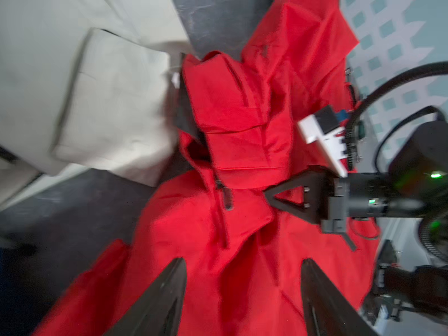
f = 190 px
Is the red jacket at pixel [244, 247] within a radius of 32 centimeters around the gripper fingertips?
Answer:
yep
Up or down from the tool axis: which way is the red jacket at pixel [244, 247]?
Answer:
down
